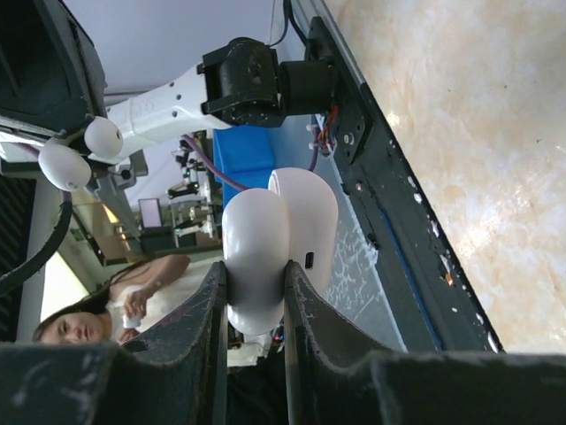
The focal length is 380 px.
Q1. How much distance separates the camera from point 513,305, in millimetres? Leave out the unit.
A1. 247

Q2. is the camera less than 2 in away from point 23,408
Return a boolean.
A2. True

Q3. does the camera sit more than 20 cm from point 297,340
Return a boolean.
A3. False

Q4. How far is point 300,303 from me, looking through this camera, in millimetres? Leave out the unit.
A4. 100

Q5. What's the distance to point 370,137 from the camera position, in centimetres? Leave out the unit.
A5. 40.1

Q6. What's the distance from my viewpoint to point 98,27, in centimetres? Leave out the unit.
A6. 63.0

